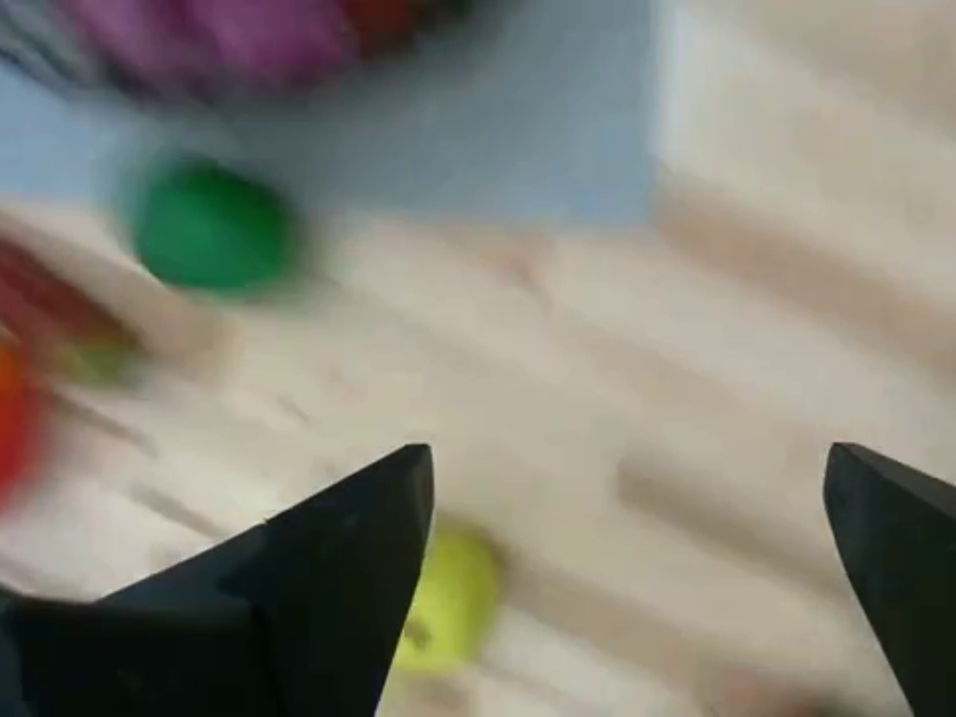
Suppose wrapping paper unrolled sideways across the frame reached the green apple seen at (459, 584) first and the green lime second. Which edge, right or left, did it start at?
Right.
If this image is rotated 90 degrees counterclockwise, would the green lime end up above or below the gripper?
Below.
Trimming the image upward from its lower edge, which of the green apple or the green lime is the last to be trimmed off?
The green lime.
If I nudge the green apple horizontally to increase its separation from the gripper, does it move right or left?
Left.
